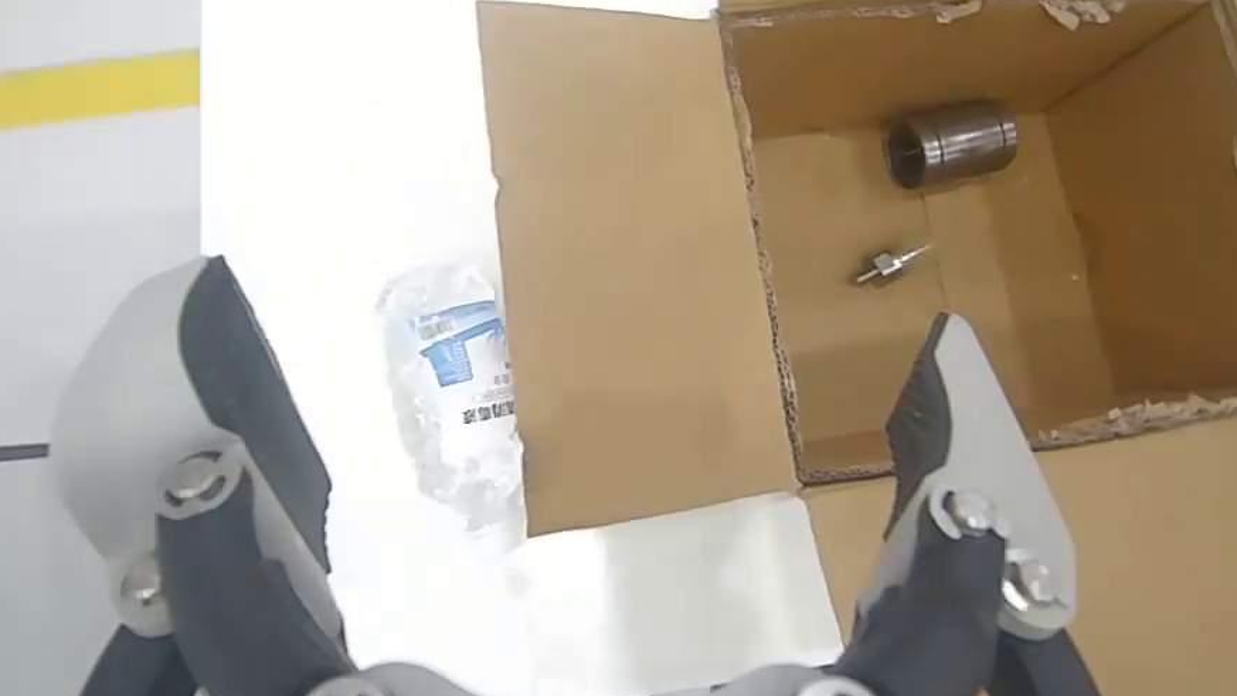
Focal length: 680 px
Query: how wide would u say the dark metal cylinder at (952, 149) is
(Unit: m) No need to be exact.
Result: About 0.05 m
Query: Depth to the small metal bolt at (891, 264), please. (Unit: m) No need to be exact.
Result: About 0.46 m
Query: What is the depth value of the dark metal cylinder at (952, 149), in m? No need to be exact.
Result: About 0.45 m
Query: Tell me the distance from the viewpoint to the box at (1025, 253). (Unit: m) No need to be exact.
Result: About 0.49 m
